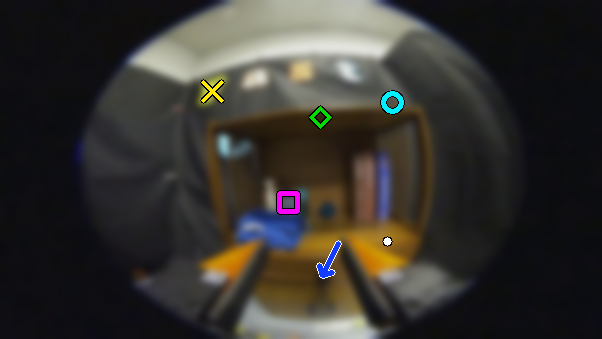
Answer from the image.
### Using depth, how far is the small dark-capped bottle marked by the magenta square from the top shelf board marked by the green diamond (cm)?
about 37.0cm

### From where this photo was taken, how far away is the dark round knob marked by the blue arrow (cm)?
about 29.2cm

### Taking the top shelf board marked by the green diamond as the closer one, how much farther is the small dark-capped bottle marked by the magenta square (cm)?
about 21.8cm

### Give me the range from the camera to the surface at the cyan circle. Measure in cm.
about 88.9cm

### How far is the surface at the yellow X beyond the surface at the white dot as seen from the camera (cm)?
about 60.6cm

